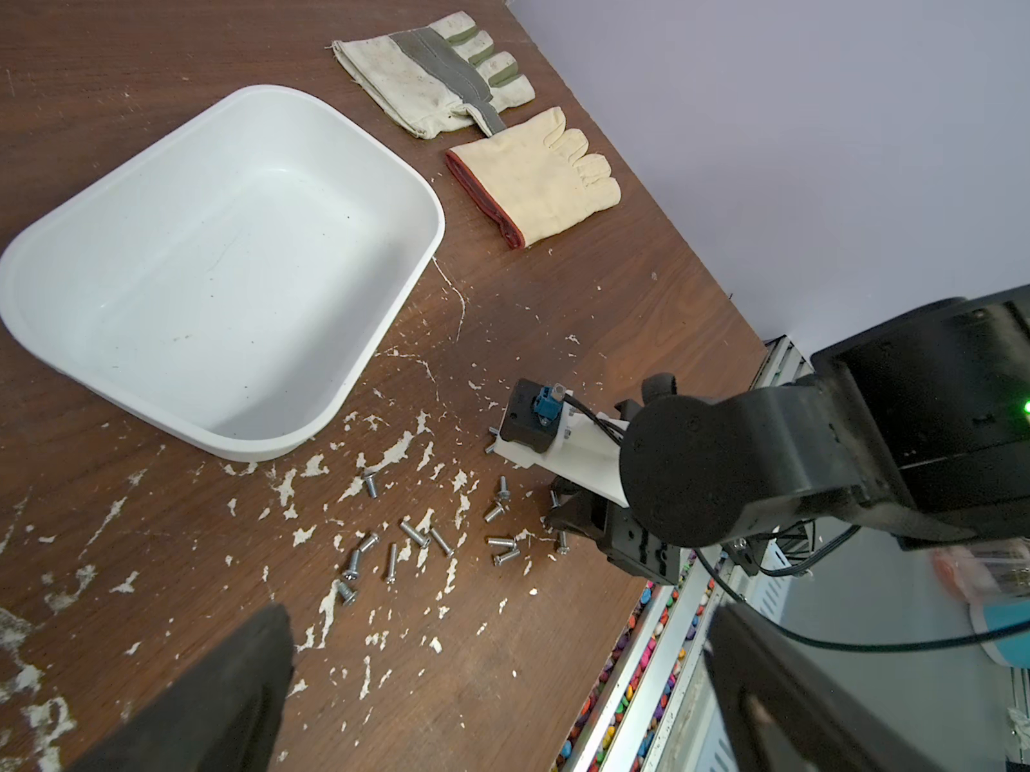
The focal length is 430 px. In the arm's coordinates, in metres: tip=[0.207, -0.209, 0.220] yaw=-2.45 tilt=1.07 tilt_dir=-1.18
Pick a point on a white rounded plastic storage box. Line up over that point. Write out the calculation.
White rounded plastic storage box: pixel (208, 287)
Spot straight below the gripper: (330, 639)
Error right in the picture ≈ -0.117 m
Error up in the picture ≈ 0.194 m
Picture right, in the arm's axes = (cos(yaw), sin(yaw)) = (cos(-2.45), sin(-2.45)) = (-0.770, -0.638)
Picture up, in the arm's axes = (-sin(yaw), cos(yaw)) = (0.638, -0.770)
Move = error right × picture right + error up × picture up = -0.117 × (-0.770, -0.638) + 0.194 × (0.638, -0.770) = (0.214, -0.075) m
Goal = tip + move = (0.207, -0.209) + (0.214, -0.075) = (0.421, -0.284) m
Distance to move = √(0.214² + (-0.075)²) = 0.227 m
Lined up before the move (within 0.02 m)? 0.227 ≥ 0.02, so no
